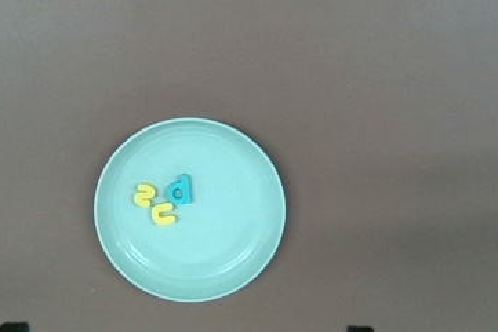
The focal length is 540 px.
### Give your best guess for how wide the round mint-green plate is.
Close to 19.8 centimetres.

